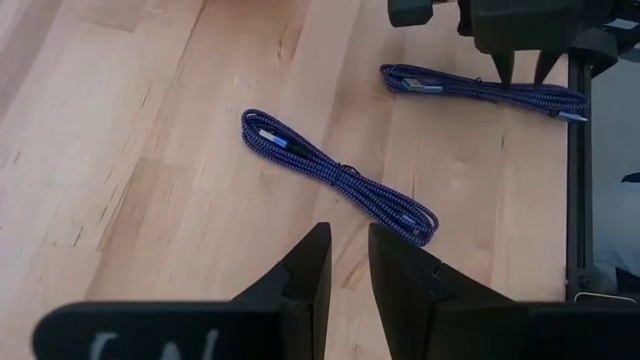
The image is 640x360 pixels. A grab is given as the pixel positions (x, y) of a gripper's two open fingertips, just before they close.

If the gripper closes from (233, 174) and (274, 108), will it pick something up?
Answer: No

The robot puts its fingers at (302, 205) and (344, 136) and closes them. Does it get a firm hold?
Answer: Yes

